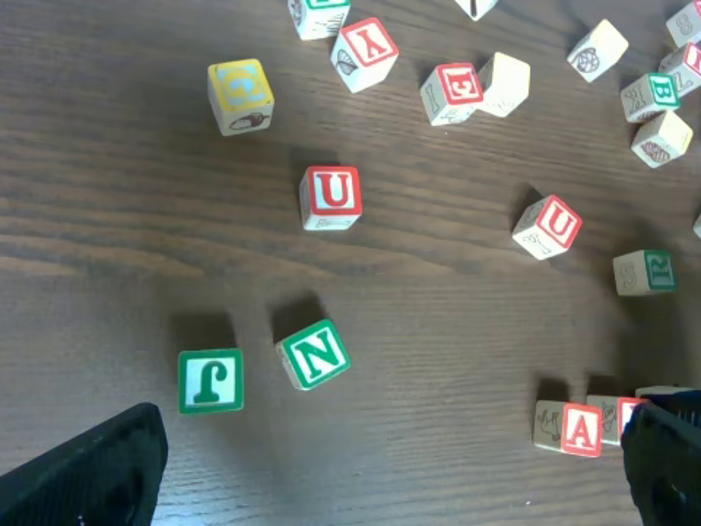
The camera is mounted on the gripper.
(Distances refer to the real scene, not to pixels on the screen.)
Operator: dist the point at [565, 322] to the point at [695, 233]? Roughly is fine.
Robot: 7 inches
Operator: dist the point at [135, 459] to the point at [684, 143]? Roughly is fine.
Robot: 17 inches
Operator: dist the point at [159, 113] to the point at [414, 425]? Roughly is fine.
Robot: 10 inches
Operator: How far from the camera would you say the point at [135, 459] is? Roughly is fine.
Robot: 4 inches
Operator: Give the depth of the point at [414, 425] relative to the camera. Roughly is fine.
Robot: 11 inches
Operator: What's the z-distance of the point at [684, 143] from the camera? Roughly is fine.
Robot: 14 inches
